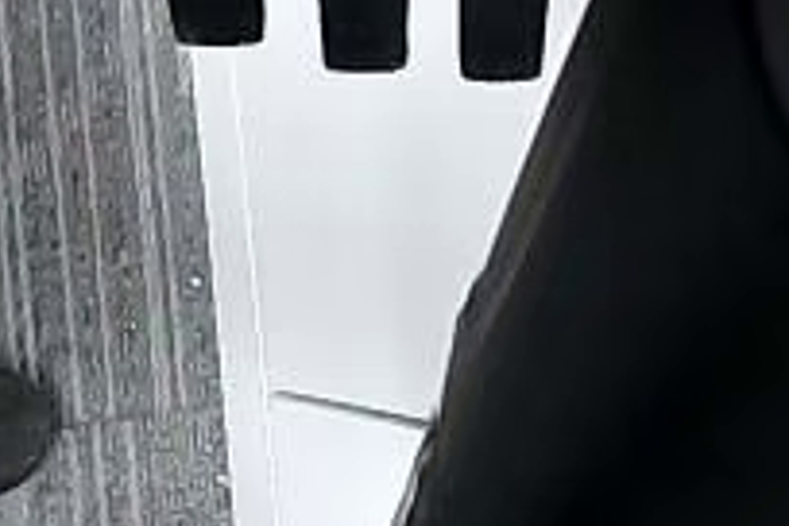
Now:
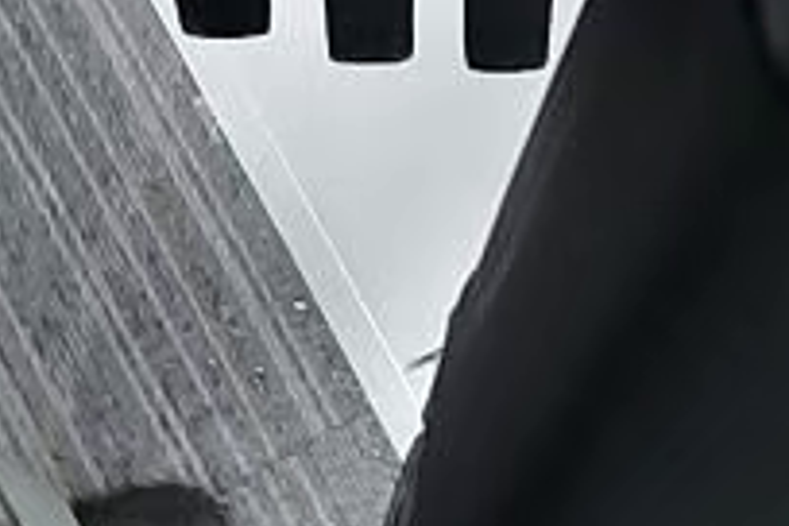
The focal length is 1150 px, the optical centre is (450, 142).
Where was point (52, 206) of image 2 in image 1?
[0, 90]
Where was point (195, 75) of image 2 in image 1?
hidden
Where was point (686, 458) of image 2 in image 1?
on the gripper
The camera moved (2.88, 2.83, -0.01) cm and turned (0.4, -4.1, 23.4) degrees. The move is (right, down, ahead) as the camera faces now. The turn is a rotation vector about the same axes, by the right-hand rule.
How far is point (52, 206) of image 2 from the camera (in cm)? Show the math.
Match in image 1: (0, 90)
Lens distortion: small
Corrected for the turn = (0, 90) rotated by (-0.4, 4.1, -23.4) degrees = (108, 261)
Shift in x = 108 - 52 = 56 px
Pixels from centre = 108 - 450 = -342 px
Depth = (focal length × move right - pixels from centre × move ahead) / shift = (1150 × 2.88 - (-342) × (-0.01)) / 56 = (3312 - 3.42) / 56 = 3308.58 / 56 = 59.1 cm
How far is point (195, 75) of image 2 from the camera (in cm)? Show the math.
Match in image 1: hidden, so can't triangulate
Depth ≈ 62.2 cm
